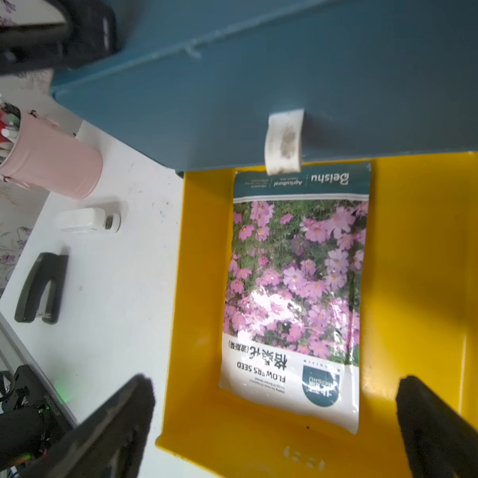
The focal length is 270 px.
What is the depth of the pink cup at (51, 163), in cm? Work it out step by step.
True span ≈ 8.6 cm
Edges: (40, 186), (66, 133)
Span in pixels = √((66 − 40)² + (186 − 133)²) = 59 px
Distance = focal length × true span ÷ span in pixels = 270 × 8.6 ÷ 59 = 39.4 cm
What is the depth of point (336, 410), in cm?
18.1
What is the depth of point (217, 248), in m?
0.217
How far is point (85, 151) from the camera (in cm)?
43.8
